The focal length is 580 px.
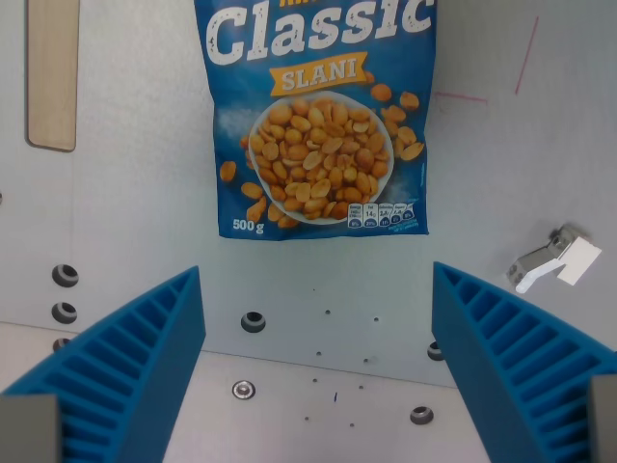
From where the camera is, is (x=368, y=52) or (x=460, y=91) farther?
(x=460, y=91)

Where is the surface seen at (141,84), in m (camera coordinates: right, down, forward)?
(-0.104, -0.099, 0.362)

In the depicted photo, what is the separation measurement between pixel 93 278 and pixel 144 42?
166mm

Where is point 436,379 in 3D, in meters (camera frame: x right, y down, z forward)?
(0.097, 0.103, 0.450)

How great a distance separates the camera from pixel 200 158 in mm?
381

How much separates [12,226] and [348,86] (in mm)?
247

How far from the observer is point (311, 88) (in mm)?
328

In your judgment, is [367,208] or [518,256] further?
[518,256]

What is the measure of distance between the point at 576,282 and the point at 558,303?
0.77 inches

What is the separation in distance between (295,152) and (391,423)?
240 mm

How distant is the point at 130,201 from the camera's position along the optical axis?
0.393 meters

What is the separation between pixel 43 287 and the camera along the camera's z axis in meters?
0.419

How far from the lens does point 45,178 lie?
0.387 m

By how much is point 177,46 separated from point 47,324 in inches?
8.78

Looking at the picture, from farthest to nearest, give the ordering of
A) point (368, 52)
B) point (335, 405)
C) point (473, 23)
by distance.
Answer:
point (335, 405)
point (473, 23)
point (368, 52)

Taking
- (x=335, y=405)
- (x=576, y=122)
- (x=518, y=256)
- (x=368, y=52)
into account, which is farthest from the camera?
(x=335, y=405)

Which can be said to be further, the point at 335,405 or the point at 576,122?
the point at 335,405

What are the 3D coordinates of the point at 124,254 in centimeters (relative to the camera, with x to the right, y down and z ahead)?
(-12.8, 0.6, 40.8)

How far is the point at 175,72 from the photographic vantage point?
359mm

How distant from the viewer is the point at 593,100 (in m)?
0.367

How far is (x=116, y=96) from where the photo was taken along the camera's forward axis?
14.37 inches

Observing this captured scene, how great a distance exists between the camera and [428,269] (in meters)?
0.414

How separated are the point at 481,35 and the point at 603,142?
0.108 m
